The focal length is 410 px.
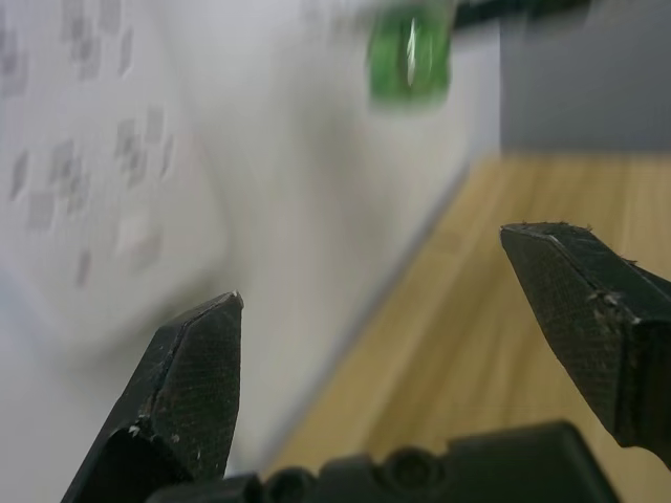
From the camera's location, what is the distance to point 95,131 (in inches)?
5.86

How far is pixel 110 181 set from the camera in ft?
0.517

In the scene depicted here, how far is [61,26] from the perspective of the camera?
13.3 cm

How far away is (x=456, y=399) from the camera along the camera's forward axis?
0.313 m

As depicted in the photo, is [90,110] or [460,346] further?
[460,346]

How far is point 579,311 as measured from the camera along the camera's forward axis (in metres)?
0.073

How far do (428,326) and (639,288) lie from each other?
0.322m

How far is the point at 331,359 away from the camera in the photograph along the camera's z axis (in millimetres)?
358

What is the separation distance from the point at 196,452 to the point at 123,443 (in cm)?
1.3

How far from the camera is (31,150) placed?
13.4 centimetres

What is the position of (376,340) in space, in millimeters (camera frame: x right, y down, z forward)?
(36, 79, 367)

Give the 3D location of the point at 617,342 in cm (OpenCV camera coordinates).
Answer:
(4.4, 1.4, 6.4)

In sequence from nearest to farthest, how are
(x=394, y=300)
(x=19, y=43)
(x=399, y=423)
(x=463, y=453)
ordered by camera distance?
(x=463, y=453), (x=19, y=43), (x=399, y=423), (x=394, y=300)

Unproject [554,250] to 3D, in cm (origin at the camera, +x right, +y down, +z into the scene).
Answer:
(4.2, 0.0, 8.0)

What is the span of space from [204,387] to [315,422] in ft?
0.805

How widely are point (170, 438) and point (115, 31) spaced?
0.145 meters

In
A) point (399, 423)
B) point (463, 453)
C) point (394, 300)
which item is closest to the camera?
point (463, 453)

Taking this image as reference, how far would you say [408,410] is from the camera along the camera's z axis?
0.308 metres

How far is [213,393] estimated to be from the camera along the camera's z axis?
81 mm

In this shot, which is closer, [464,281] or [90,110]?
[90,110]

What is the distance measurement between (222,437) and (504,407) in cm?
28.3

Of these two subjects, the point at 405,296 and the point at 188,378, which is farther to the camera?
the point at 405,296
